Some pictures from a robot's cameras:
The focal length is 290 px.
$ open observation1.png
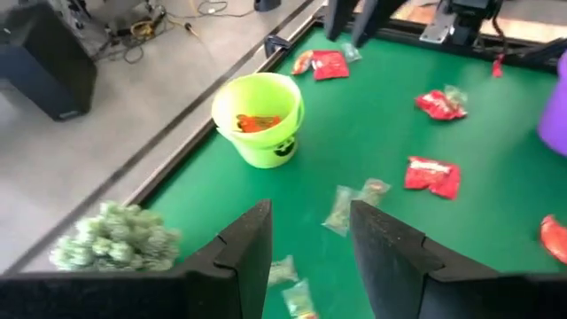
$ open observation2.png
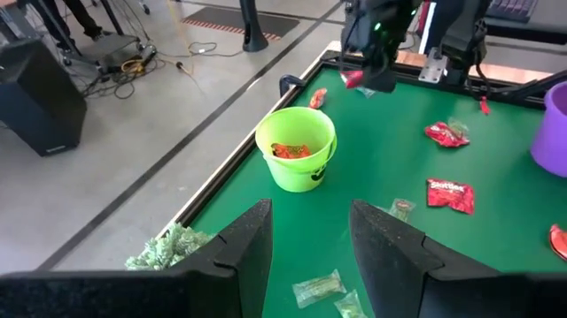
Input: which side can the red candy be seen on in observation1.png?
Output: right
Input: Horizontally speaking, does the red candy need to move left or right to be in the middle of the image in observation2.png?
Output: left
